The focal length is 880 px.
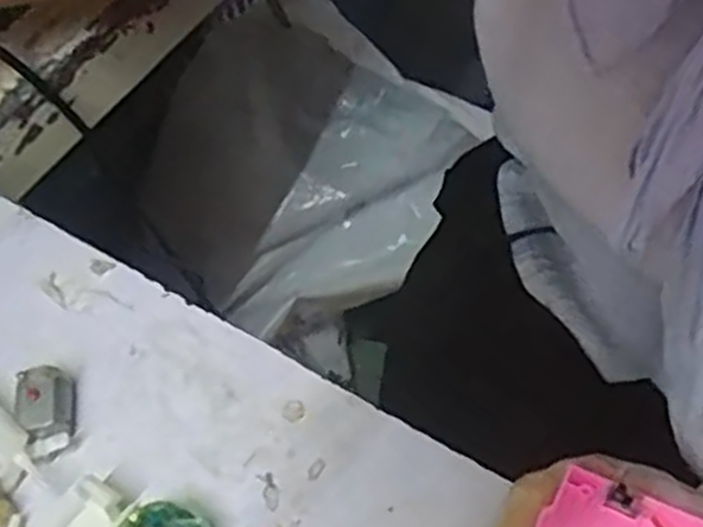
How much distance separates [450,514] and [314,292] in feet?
2.152

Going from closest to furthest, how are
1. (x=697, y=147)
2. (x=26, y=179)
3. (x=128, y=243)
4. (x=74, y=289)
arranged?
(x=697, y=147) → (x=74, y=289) → (x=26, y=179) → (x=128, y=243)

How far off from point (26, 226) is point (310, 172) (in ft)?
1.644

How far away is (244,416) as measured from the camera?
0.328 meters

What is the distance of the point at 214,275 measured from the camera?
2.869ft

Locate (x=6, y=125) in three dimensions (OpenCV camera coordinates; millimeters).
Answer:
(-162, -65, 416)

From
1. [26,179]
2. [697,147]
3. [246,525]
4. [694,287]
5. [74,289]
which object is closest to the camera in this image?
[697,147]

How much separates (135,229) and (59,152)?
0.384m

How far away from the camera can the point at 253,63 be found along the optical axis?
820 mm

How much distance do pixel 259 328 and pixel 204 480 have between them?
636 millimetres

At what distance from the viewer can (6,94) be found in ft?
1.373

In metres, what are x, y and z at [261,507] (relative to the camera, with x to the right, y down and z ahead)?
(-0.032, 0.087, 0.308)

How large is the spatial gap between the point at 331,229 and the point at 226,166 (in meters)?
0.148

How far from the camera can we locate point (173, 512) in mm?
293

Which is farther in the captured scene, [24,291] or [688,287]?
[24,291]

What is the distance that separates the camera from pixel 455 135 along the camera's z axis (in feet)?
2.930

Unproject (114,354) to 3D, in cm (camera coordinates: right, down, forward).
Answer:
(-9.4, 3.6, 34.9)

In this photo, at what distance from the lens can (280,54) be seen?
32.60 inches

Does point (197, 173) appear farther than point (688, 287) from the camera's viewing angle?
Yes

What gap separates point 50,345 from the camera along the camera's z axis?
35.4cm

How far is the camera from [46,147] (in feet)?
1.444

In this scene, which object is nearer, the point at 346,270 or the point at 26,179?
the point at 26,179

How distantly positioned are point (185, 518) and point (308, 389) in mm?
68
